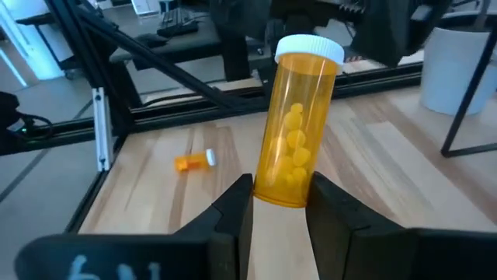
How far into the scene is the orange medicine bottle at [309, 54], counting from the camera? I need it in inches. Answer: 3.7 inches.
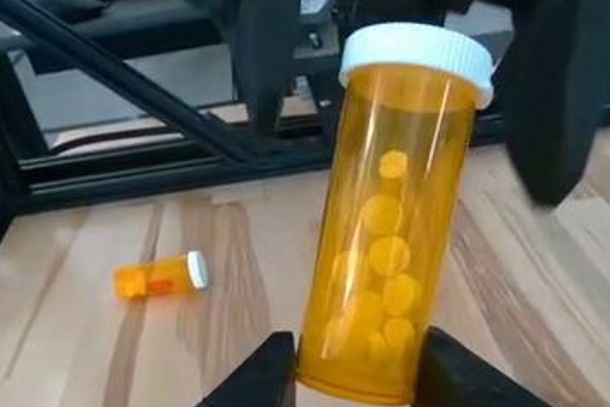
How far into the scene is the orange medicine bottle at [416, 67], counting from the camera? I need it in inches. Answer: 3.8 inches.
